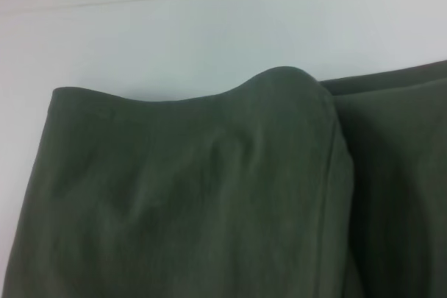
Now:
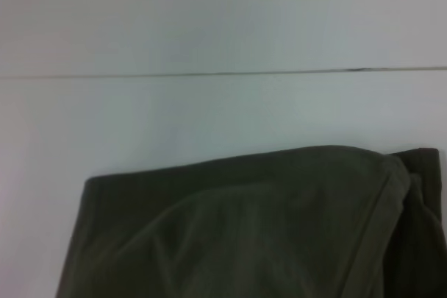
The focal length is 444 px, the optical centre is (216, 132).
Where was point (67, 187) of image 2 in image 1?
hidden
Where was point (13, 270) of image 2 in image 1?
hidden
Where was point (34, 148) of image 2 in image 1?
[53, 79]
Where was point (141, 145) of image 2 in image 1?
[165, 69]
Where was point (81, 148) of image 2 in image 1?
[102, 76]
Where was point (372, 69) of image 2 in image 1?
out of view
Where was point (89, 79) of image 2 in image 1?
[109, 7]
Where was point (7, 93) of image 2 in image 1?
[26, 27]
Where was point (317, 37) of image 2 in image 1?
out of view
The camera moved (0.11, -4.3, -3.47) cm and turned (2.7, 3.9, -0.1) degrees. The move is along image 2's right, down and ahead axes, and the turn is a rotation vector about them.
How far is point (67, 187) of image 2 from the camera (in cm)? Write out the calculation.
Match in image 1: hidden, so can't triangulate
Depth by eye ≈ 38.2 cm
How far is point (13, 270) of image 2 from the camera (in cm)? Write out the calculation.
Match in image 1: hidden, so can't triangulate
Depth by eye ≈ 36.1 cm
